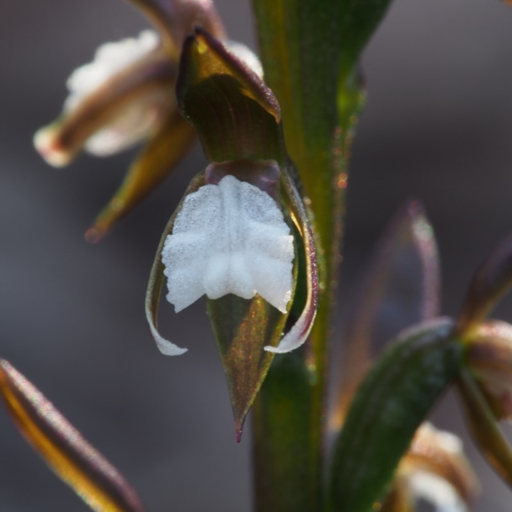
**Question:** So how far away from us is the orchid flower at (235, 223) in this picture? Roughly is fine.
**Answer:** Around 2 inches.

